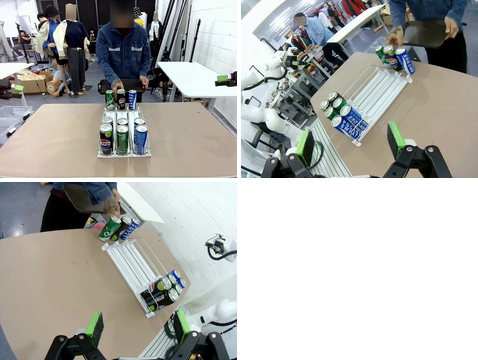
further back: the spot at pixel (325, 37) or the dark tray at (426, 33): spot at pixel (325, 37)
farther target (the spot at pixel (468, 61), the spot at pixel (266, 43)): spot at pixel (266, 43)
the spot at pixel (325, 37) distance from viewpoint (metres): 2.3
camera depth of the spot at pixel (270, 13) (metres): 2.9
farther from viewpoint the spot at pixel (288, 163) vs the spot at pixel (370, 4): spot at pixel (370, 4)
measured distance the dark tray at (426, 33) to the spot at pixel (468, 61) (metres): 1.3
